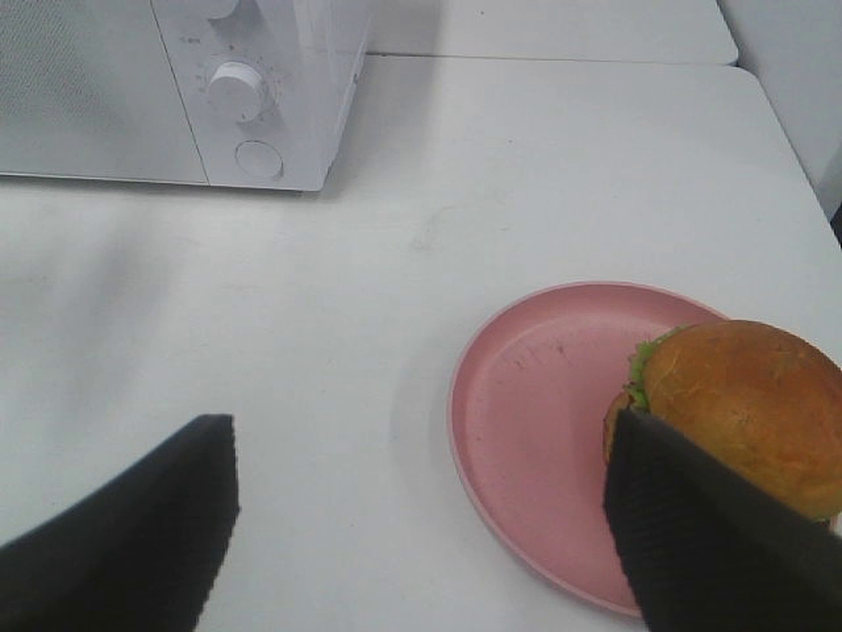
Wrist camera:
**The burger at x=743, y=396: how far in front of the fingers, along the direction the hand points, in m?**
0.16 meters

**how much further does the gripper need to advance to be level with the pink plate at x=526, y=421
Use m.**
0.24 meters

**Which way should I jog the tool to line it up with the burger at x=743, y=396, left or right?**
Right

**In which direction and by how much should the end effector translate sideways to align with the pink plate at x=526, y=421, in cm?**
Right 7 centimeters

